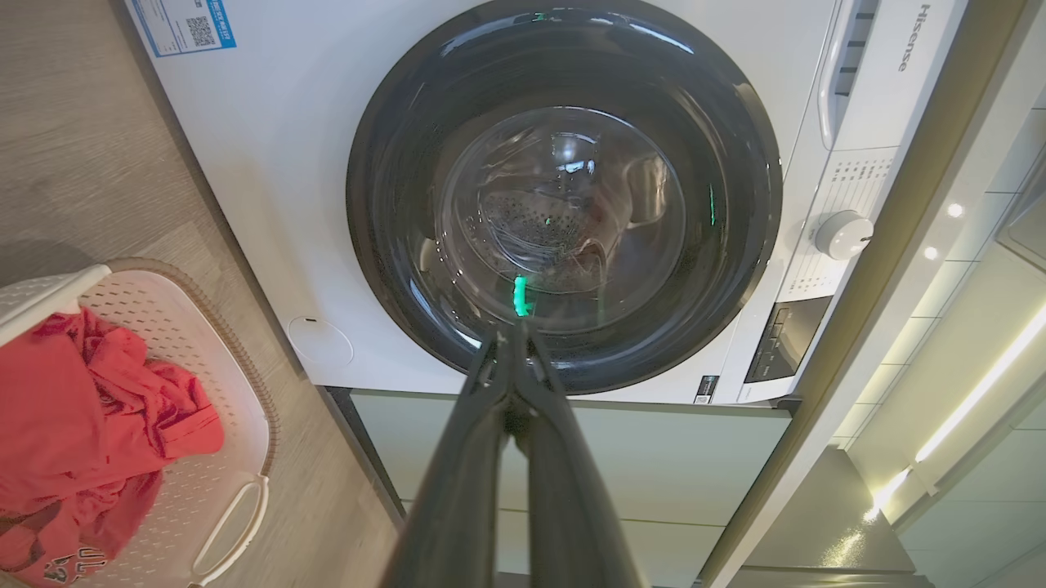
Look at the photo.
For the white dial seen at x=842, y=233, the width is 4.9 cm.
